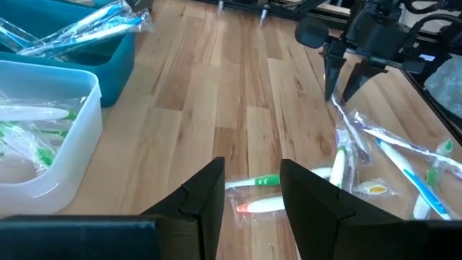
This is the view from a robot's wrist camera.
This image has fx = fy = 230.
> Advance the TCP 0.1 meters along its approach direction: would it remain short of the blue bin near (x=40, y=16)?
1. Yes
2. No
1. Yes
